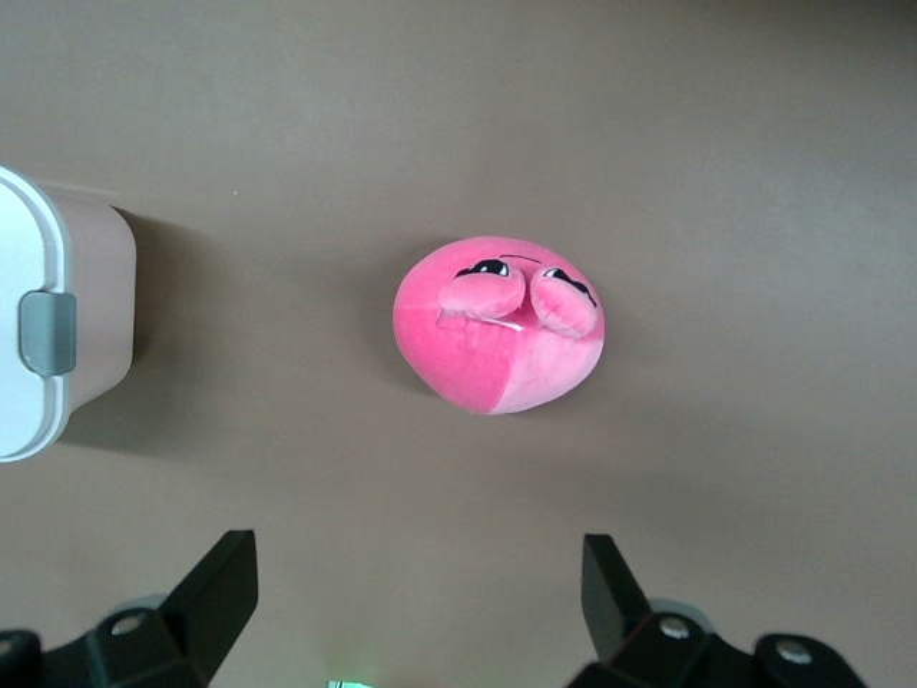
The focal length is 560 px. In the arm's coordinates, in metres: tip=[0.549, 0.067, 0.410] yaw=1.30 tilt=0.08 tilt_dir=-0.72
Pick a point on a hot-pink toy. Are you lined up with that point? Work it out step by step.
Hot-pink toy: pixel (497, 321)
Spot straight below the gripper: (456, 356)
Error right in the picture ≈ 0.032 m
Error up in the picture ≈ 0.030 m
Picture right, in the arm's axes = (cos(yaw), sin(yaw)) = (cos(1.30), sin(1.30)) = (0.267, 0.964)
Picture up, in the arm's axes = (-sin(yaw), cos(yaw)) = (-0.964, 0.267)
Move = error right · picture right + error up · picture up = 0.032 · (0.267, 0.964) + 0.030 · (-0.964, 0.267) = (-0.020, 0.039) m
New position = tip + move = (0.549, 0.067) + (-0.020, 0.039) = (0.529, 0.106) m
Length of the move = √((-0.020)² + 0.039²) = 0.044 m
Lined up (within 0.02 m)? 0.044 ≥ 0.02, so no
